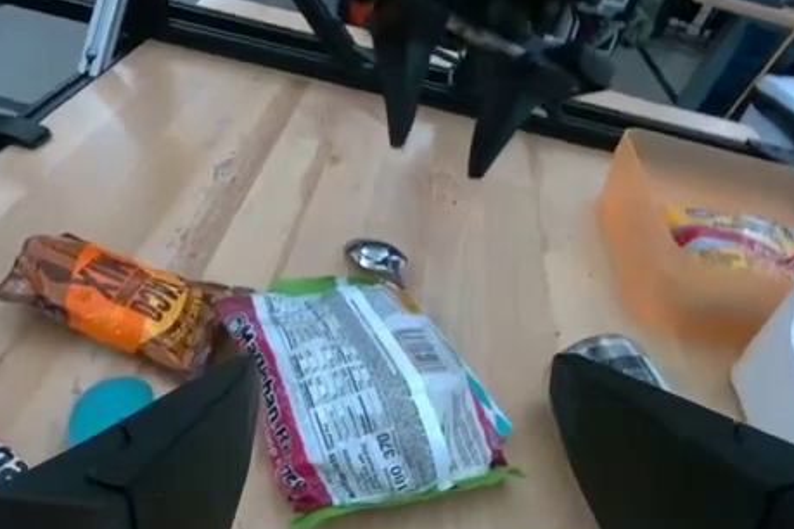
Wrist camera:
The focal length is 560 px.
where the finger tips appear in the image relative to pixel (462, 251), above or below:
below
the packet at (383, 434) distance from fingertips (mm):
153
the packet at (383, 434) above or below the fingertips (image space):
below
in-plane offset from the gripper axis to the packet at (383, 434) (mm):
right 4, down 99
